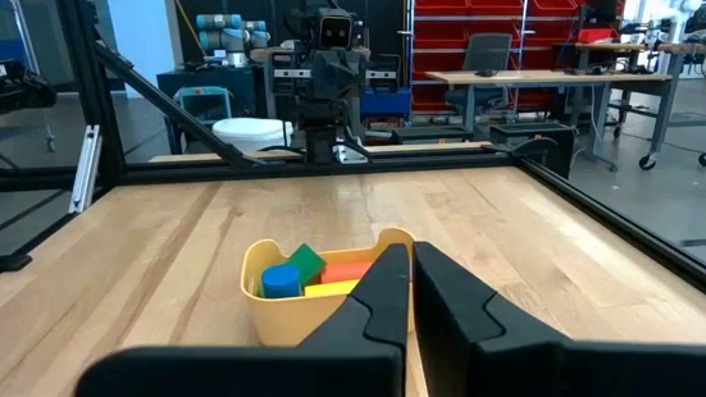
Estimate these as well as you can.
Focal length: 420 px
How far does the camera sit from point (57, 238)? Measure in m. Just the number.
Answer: 0.540
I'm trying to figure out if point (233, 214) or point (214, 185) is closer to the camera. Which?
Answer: point (233, 214)
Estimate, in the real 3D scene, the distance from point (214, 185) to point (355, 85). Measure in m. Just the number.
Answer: 0.332
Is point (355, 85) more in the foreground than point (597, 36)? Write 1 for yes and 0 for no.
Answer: 1
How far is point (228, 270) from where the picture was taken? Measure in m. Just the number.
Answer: 0.458
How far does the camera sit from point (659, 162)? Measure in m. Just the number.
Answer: 3.415
